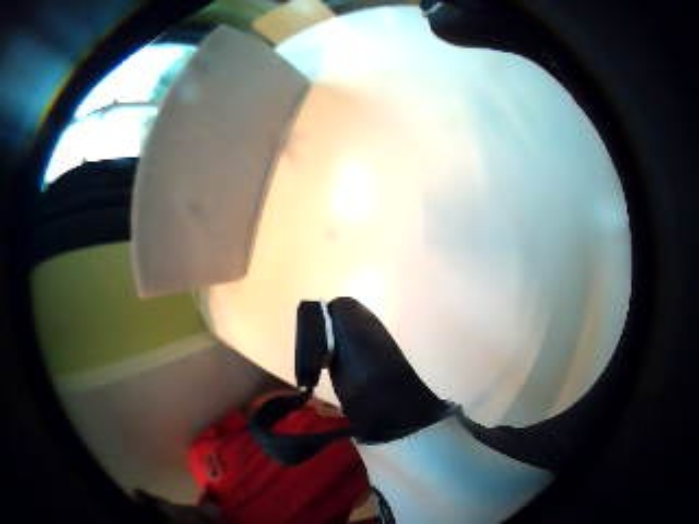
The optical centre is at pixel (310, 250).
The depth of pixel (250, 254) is 24 centimeters.
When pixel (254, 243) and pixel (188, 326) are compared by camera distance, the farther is pixel (188, 326).
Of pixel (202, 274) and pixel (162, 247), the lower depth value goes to pixel (162, 247).
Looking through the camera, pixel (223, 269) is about 22 centimeters away.
